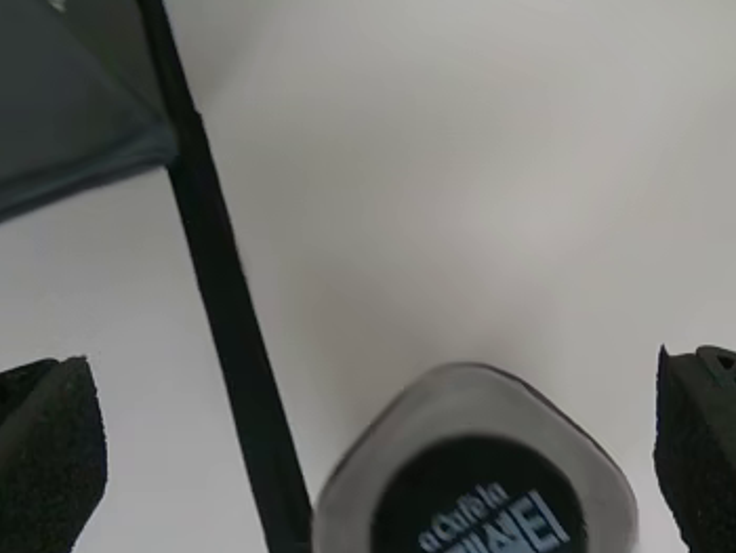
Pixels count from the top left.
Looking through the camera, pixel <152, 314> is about 331 millimetres away.
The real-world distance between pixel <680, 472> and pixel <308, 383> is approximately 223 millimetres.
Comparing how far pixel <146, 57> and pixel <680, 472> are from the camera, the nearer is pixel <680, 472>.
